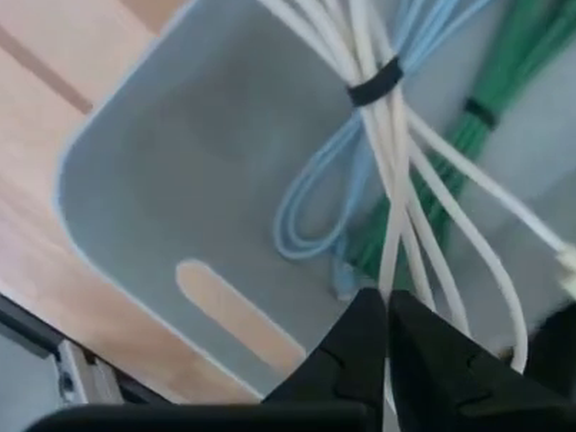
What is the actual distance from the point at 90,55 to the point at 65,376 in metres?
0.153

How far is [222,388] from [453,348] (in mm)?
215

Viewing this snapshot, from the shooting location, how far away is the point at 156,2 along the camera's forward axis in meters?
0.180

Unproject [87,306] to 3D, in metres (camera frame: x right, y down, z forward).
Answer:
(-0.100, 0.046, 0.248)

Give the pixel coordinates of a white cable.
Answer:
[375,139]

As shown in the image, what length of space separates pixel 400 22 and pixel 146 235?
11.2 centimetres

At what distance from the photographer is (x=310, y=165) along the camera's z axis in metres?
0.187

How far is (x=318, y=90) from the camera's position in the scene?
0.178 meters

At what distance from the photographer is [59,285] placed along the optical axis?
24.4 cm

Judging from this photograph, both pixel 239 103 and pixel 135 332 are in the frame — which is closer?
pixel 239 103

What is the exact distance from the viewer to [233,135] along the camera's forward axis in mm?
187

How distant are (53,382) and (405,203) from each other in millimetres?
224

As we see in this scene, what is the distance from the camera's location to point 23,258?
239 millimetres

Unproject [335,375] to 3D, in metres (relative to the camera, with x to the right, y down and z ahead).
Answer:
(0.007, 0.023, 0.066)

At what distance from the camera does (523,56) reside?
162mm

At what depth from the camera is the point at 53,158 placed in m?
0.213

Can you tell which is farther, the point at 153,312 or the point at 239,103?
the point at 239,103

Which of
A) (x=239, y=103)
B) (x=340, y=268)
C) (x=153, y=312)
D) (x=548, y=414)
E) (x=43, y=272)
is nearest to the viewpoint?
(x=548, y=414)
